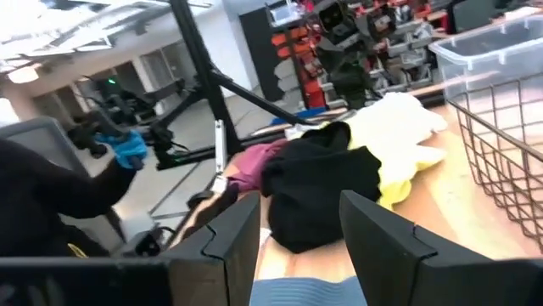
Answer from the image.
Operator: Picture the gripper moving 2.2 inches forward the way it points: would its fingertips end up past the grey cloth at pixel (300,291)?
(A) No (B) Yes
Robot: (A) No
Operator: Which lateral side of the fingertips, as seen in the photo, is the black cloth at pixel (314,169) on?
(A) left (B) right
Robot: (B) right
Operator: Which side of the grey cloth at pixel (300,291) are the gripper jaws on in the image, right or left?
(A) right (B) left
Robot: (B) left
